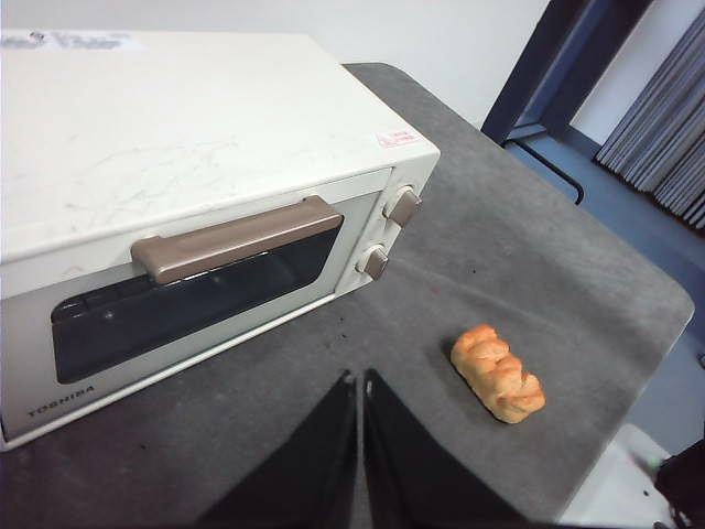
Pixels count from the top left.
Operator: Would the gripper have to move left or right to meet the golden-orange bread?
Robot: Right
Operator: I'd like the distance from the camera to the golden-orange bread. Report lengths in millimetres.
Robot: Roughly 507 mm
